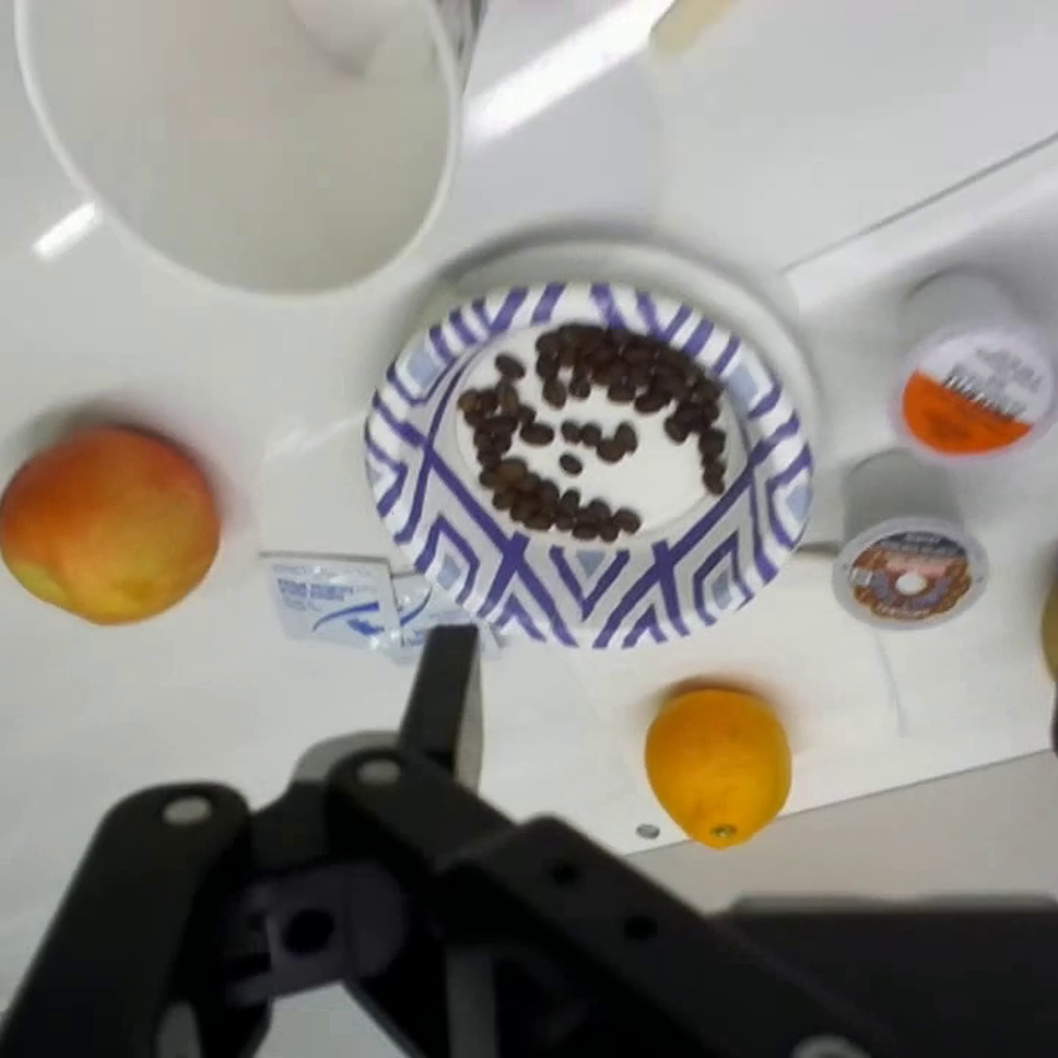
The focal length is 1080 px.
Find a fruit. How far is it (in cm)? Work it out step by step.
Pixel: (103, 512)
Endpoints: (69, 612), (149, 435)
Size in pixels = √((149 − 69)² + (612 − 435)²) = 194 px
Physical size ≈ 7.1 cm
Distance = focal length × physical size / size in pixels = 1080 × 7.1 / 194 = 39.5 cm
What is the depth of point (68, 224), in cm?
36.5
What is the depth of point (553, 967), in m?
0.083
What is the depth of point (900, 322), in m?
0.338
